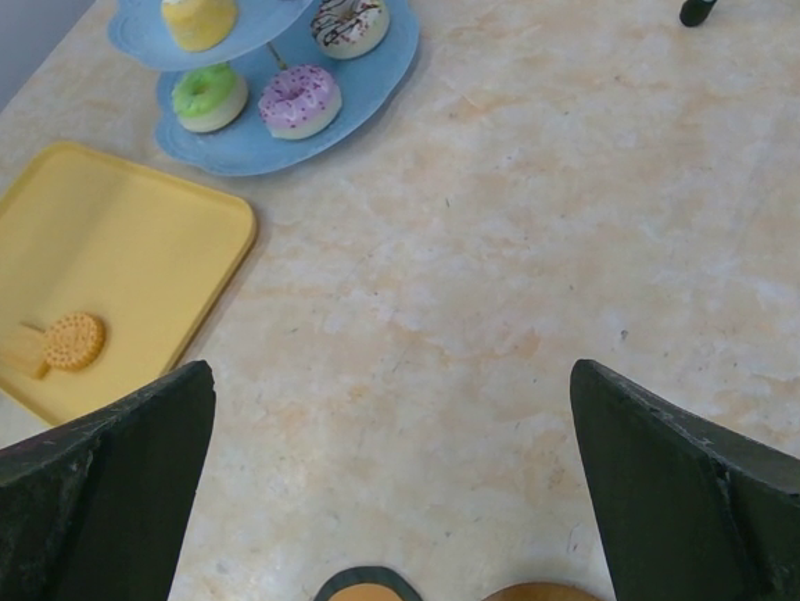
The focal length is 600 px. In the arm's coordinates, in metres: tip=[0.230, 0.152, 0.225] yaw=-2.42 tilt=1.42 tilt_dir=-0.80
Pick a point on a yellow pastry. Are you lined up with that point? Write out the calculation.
Yellow pastry: at (197, 2)
Where the gripper would land if lowered straight down: (514, 522)
Error right in the picture ≈ -0.178 m
Error up in the picture ≈ 0.339 m
Picture right, in the arm's axes = (cos(yaw), sin(yaw)) = (cos(-2.42), sin(-2.42)) = (-0.751, -0.661)
Picture up, in the arm's axes = (-sin(yaw), cos(yaw)) = (0.661, -0.751)
Move = error right × picture right + error up × picture up = -0.178 × (-0.751, -0.661) + 0.339 × (0.661, -0.751) = (0.358, -0.137) m
Goal = tip + move = (0.230, 0.152) + (0.358, -0.137) = (0.588, 0.015) m
Length of the move = √(0.358² + (-0.137)²) = 0.383 m
Lined up (within 0.02 m)? 0.383 ≥ 0.02, so no
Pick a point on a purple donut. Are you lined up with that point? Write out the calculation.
Purple donut: at (298, 92)
Where the gripper would land if lowered straight down: (514, 522)
Error right in the picture ≈ -0.139 m
Error up in the picture ≈ 0.330 m
Picture right, in the arm's axes = (cos(yaw), sin(yaw)) = (cos(-2.42), sin(-2.42)) = (-0.751, -0.661)
Picture up, in the arm's axes = (-sin(yaw), cos(yaw)) = (0.661, -0.751)
Move = error right × picture right + error up × picture up = -0.139 × (-0.751, -0.661) + 0.330 × (0.661, -0.751) = (0.323, -0.156) m
Goal = tip + move = (0.230, 0.152) + (0.323, -0.156) = (0.553, -0.004) m
Length of the move = √(0.323² + (-0.156)²) = 0.359 m
Lined up (within 0.02 m)? 0.359 ≥ 0.02, so no
